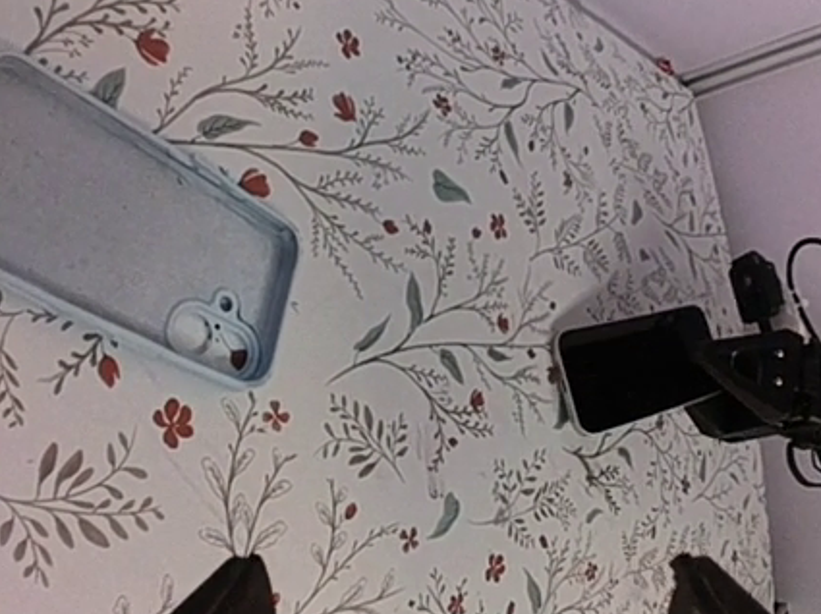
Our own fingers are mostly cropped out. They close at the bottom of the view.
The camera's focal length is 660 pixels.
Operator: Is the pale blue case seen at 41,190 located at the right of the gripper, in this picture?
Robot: No
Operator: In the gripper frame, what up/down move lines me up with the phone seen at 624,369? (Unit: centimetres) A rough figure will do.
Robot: Down 17 centimetres
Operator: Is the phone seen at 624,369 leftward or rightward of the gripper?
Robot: Right
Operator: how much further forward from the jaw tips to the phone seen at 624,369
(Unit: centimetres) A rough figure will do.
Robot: Approx. 30 centimetres
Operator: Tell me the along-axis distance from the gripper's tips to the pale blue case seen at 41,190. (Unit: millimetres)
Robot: Approx. 123 millimetres
